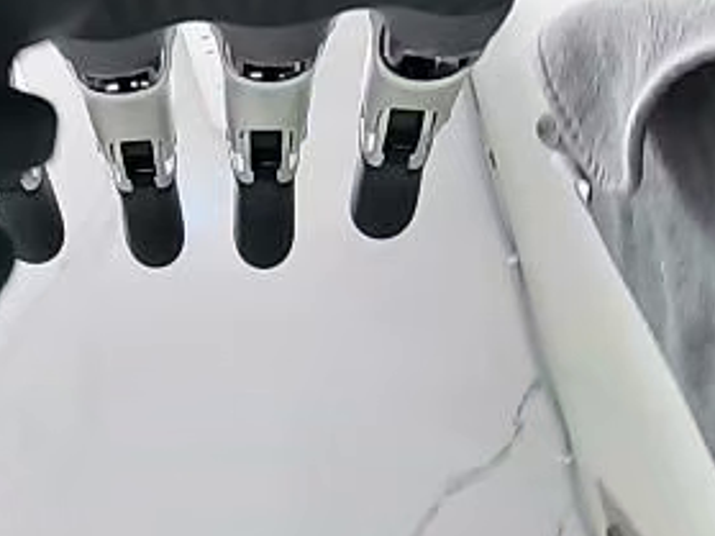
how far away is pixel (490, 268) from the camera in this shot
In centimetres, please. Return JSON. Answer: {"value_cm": 78}
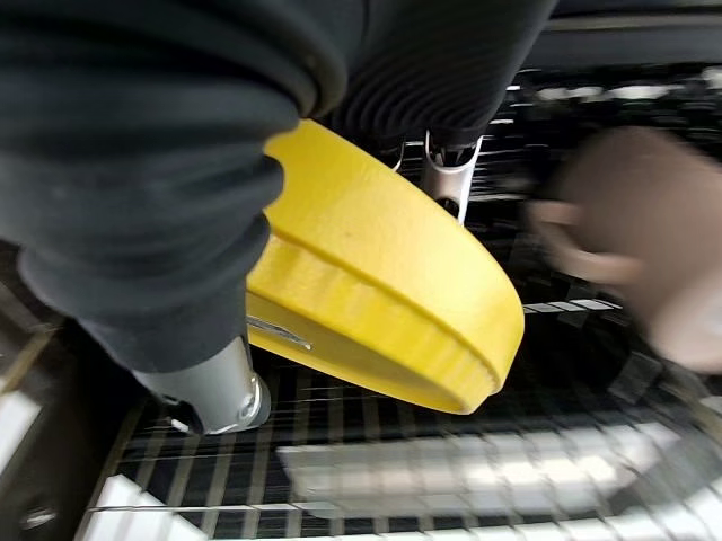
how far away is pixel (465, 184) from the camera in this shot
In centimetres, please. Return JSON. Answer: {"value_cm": 13}
